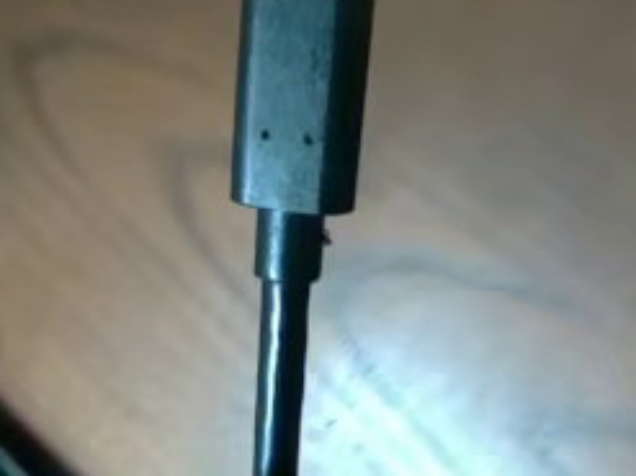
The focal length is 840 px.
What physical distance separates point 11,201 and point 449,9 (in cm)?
24.4

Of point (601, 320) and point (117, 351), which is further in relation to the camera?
point (117, 351)

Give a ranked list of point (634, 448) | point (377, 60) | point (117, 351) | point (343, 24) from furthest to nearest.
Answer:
point (117, 351), point (377, 60), point (634, 448), point (343, 24)

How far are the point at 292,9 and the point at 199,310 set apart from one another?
30.4 cm

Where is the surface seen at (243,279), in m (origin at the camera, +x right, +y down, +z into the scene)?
(-0.033, 0.018, 0.365)

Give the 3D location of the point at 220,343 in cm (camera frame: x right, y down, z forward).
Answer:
(-4.4, 4.7, 37.1)

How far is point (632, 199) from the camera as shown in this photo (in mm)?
297

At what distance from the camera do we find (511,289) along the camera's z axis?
1.032 feet

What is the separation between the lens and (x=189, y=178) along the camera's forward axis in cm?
37.9

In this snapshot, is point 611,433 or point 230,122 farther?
point 230,122

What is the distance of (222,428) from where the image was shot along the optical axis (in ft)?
1.212

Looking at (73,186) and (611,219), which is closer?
(611,219)

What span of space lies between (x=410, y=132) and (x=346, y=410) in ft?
0.377

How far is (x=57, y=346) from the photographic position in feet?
1.356

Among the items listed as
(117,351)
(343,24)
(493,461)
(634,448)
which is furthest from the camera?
(117,351)

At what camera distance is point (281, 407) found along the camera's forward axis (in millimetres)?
87

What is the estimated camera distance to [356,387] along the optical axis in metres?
0.341

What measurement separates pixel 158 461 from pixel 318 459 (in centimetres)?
8.4

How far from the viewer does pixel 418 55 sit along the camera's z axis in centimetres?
33.2

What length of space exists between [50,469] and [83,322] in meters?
0.077

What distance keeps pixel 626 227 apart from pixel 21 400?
11.96 inches

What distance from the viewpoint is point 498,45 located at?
0.318 meters

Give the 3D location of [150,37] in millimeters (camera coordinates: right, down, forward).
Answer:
(-79, -94, 389)
